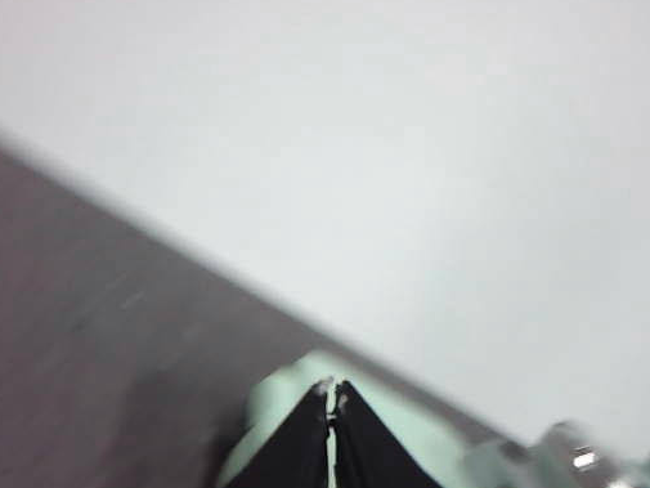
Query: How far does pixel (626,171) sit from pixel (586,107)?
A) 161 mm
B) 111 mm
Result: B) 111 mm
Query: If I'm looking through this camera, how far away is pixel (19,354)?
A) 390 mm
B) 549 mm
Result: A) 390 mm
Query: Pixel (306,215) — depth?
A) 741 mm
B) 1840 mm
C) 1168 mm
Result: A) 741 mm
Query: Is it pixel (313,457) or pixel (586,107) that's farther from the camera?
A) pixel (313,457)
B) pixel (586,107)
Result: B) pixel (586,107)
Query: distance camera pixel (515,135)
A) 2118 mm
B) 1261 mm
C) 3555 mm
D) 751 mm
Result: D) 751 mm
